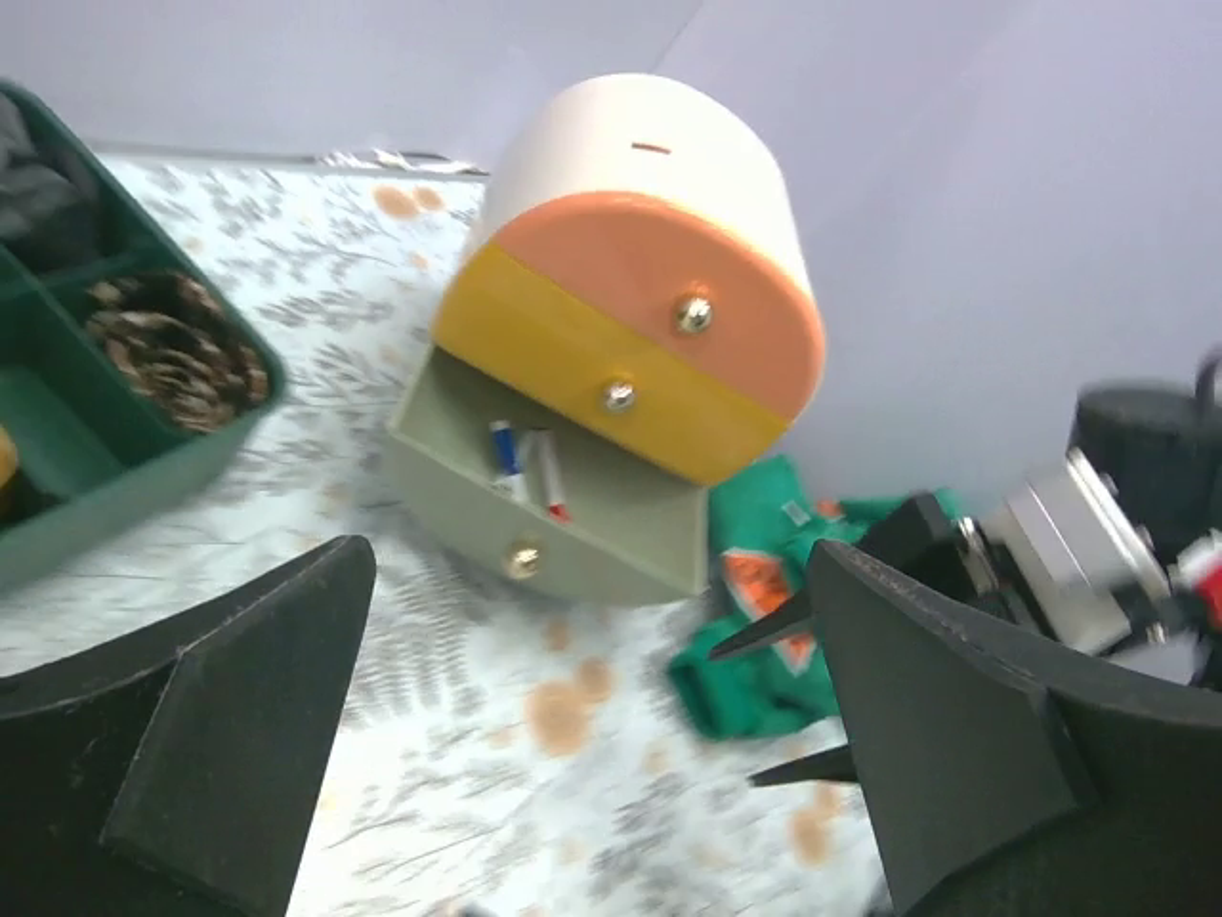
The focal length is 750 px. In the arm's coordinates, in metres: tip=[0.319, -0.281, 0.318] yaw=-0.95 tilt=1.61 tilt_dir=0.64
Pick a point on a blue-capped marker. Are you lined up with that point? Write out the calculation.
Blue-capped marker: pixel (510, 472)
Spot straight below the gripper: (237, 873)
Gap right in the picture ≈ 0.092 m
Gap up in the picture ≈ 0.252 m
Picture right, in the arm's axes = (cos(yaw), sin(yaw)) = (cos(-0.95), sin(-0.95)) = (0.582, -0.813)
Picture up, in the arm's axes = (-sin(yaw), cos(yaw)) = (0.813, 0.582)
Move = gap right · picture right + gap up · picture up = 0.092 · (0.582, -0.813) + 0.252 · (0.813, 0.582) = (0.258, 0.072) m
Target = tip + move = (0.319, -0.281) + (0.258, 0.072) = (0.577, -0.209) m
Distance to move = √(0.258² + 0.072²) = 0.268 m
Lined up (within 0.02 m)? 0.268 ≥ 0.02, so no
